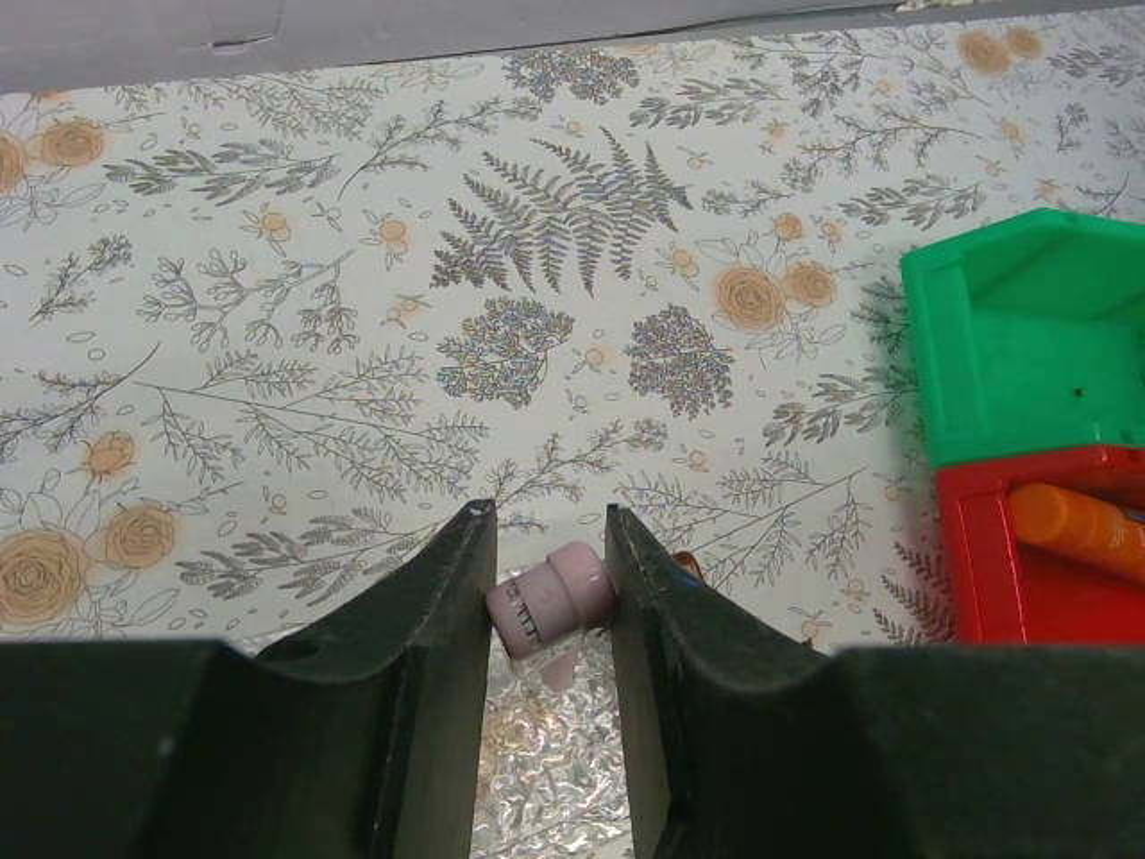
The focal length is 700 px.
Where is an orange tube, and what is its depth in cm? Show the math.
Pixel: (1067, 523)
Endpoints: (1070, 557), (1091, 498)
Apparent size = √((1091 - 1070)² + (557 - 498)²) = 63 px
Actual size ≈ 2.8 cm
Depth = focal length × actual size / apparent size = 700 × 2.8 / 63 = 31.1 cm
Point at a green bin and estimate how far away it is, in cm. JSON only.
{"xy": [1024, 305], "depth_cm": 40.1}
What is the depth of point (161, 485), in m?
0.299
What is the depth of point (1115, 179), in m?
0.471
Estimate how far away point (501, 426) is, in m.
0.336
